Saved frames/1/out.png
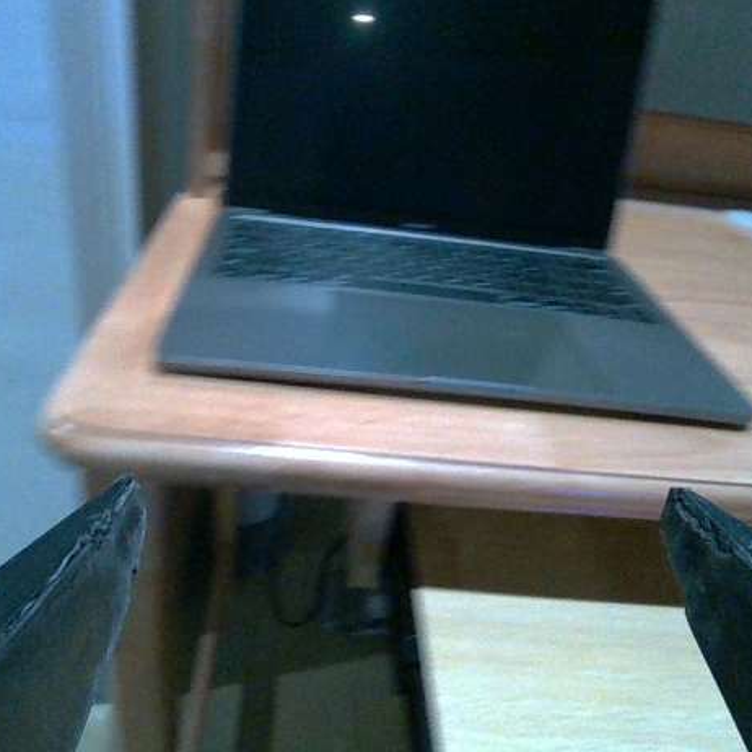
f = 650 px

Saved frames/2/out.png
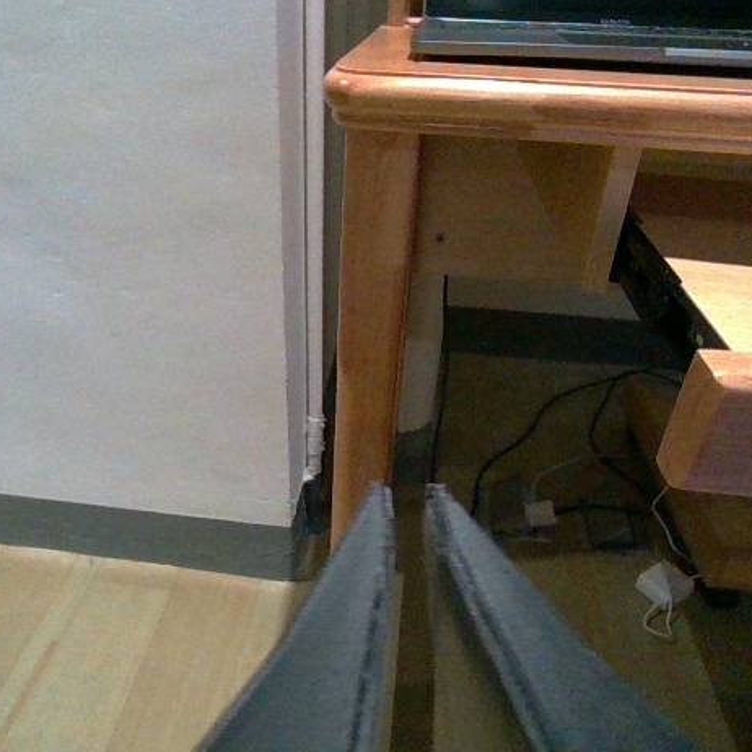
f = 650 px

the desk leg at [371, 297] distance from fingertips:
27.8cm.
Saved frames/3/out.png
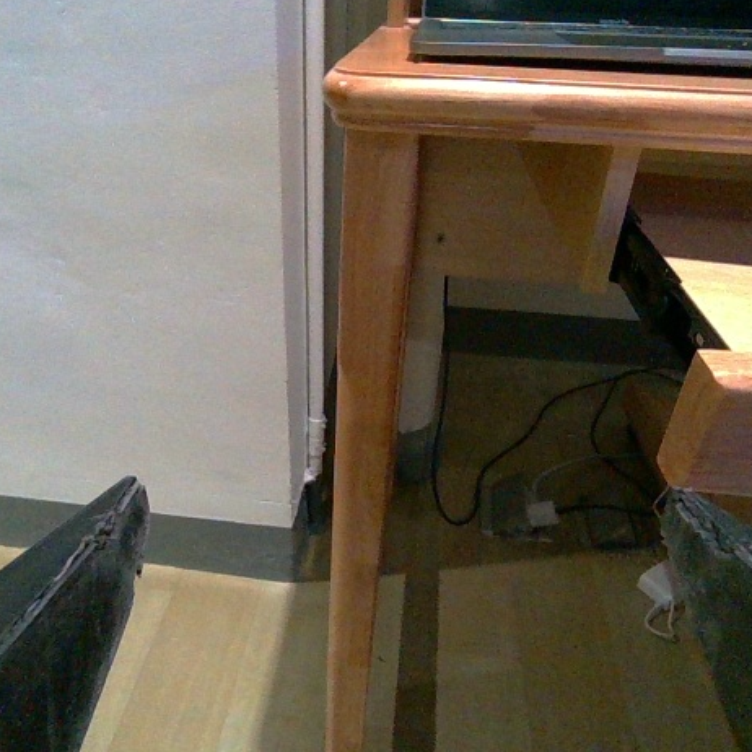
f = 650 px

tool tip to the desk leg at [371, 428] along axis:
27.4cm.
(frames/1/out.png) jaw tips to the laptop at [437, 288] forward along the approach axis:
29.8cm.
